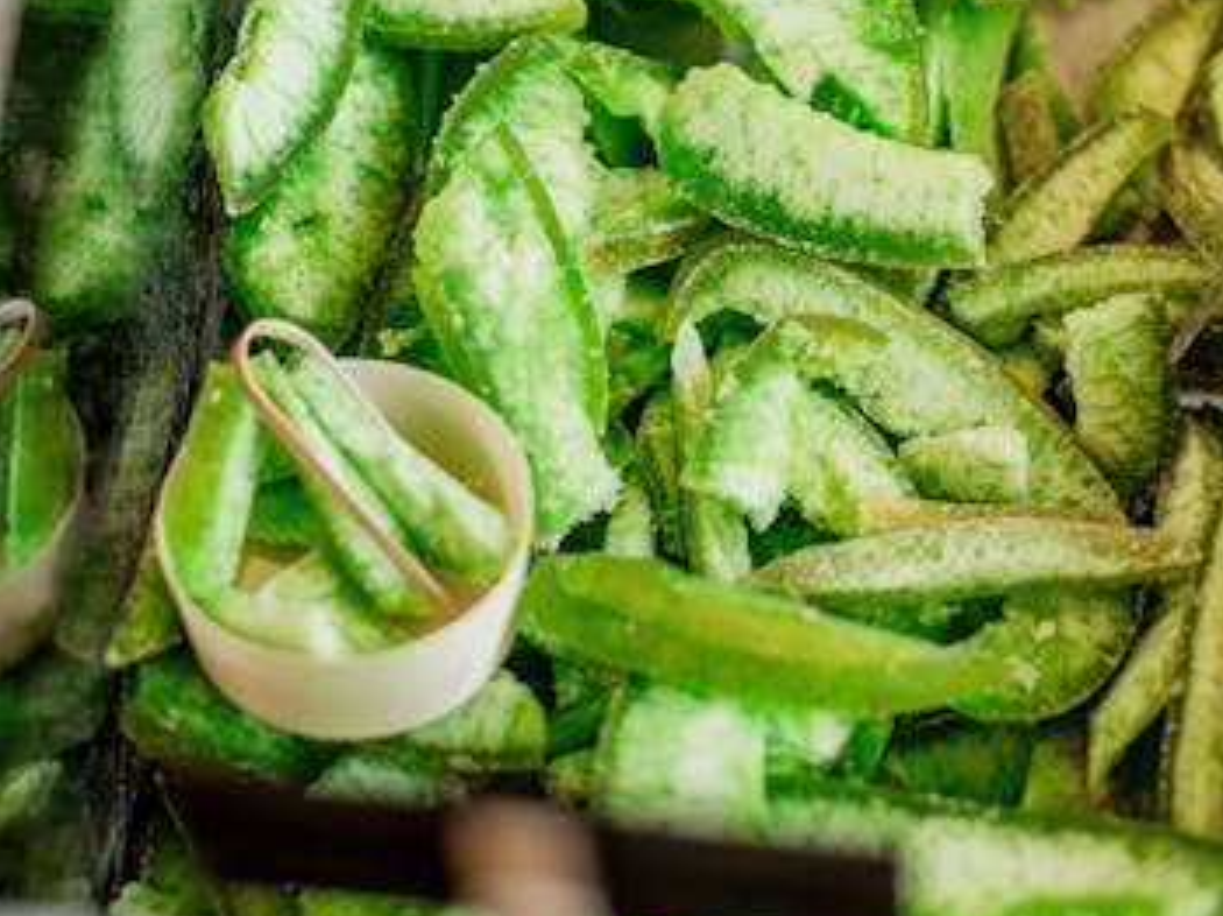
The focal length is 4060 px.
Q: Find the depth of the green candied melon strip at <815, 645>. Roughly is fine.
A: approximately 717 millimetres
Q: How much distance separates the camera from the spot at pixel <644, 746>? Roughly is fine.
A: approximately 715 millimetres
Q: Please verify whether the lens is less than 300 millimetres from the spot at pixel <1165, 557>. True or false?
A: false
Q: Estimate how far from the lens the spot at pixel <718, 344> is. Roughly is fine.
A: approximately 794 millimetres
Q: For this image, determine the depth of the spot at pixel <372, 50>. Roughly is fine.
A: approximately 823 millimetres
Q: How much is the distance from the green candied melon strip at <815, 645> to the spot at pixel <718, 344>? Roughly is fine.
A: approximately 92 millimetres
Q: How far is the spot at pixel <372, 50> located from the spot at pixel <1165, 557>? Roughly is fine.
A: approximately 193 millimetres
